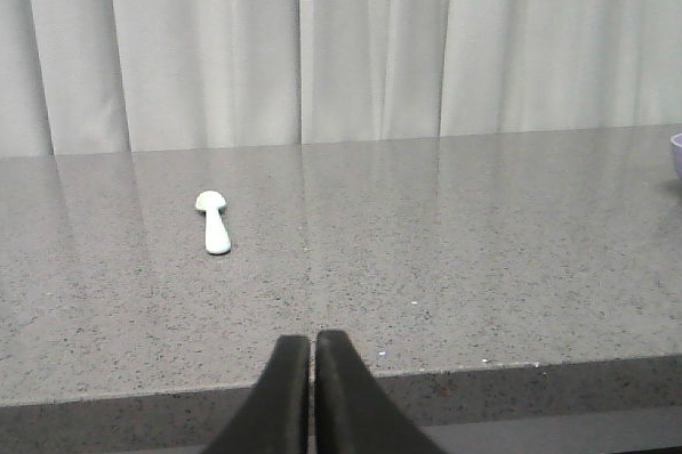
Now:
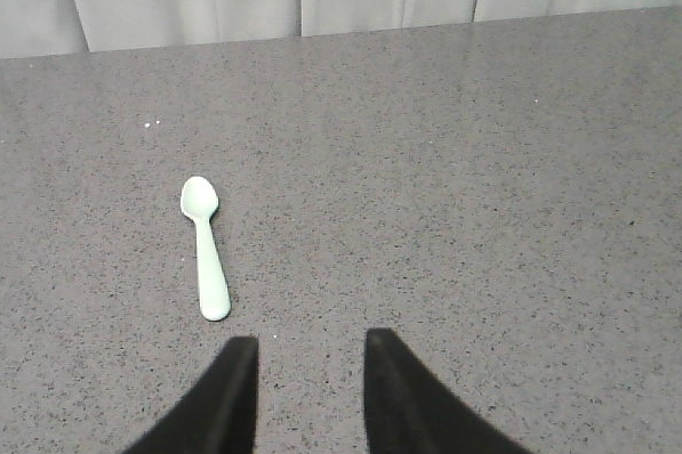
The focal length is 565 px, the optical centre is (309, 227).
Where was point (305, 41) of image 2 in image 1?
[304, 147]
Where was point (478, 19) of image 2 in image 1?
[441, 135]
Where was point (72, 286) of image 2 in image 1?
[100, 243]
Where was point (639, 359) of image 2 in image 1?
[570, 268]
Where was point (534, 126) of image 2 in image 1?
[486, 177]
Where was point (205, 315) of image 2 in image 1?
[209, 250]
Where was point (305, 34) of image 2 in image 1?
[304, 142]
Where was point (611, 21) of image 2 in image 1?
[550, 136]
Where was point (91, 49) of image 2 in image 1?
[133, 149]
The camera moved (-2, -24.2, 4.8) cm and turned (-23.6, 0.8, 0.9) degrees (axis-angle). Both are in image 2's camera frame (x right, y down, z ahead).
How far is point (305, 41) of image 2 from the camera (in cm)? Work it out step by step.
In image 1: (304, 147)
Lens distortion: small
Corrected for the turn = (304, 147) rotated by (23.6, -0.8, -0.9) degrees = (291, -121)
Shift in y = -121 - 41 = -162 px
Pixels from centre = -121 - 227 = -348 px
Depth = (focal length × move down - pixels from centre × move ahead) / shift = (565 × (-24.2) - (-348) × 4.8) / (-162) = (-13673 - (-1670.4)) / (-162) = -12002.6 / (-162) = 74.1 cm
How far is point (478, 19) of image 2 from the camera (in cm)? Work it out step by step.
In image 1: (441, 135)
Lens distortion: small
Corrected for the turn = (441, 135) rotated by (23.6, -0.8, -0.9) degrees = (451, -139)
Shift in y = -139 - 19 = -158 px
Pixels from centre = -139 - 227 = -366 px
Depth = (focal length × move down - pixels from centre × move ahead) / shift = (565 × (-24.2) - (-366) × 4.8) / (-158) = (-13673 - (-1756.8)) / (-158) = -11916.2 / (-158) = 75.4 cm
